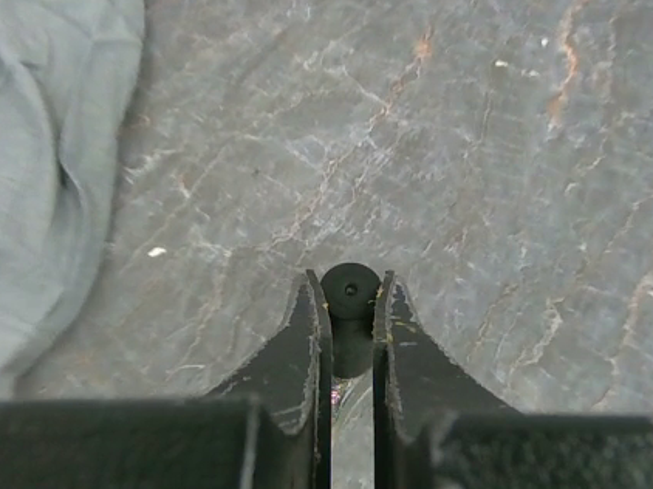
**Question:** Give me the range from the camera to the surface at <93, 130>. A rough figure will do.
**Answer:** ~13 inches

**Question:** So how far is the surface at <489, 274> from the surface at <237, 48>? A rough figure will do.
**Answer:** ~9 inches

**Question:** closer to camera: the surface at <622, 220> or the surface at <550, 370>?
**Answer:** The surface at <550, 370>

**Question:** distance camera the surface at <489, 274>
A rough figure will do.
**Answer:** ~13 inches

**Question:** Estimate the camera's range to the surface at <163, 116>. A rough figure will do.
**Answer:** ~15 inches

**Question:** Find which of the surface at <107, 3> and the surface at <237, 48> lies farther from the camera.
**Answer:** The surface at <237, 48>

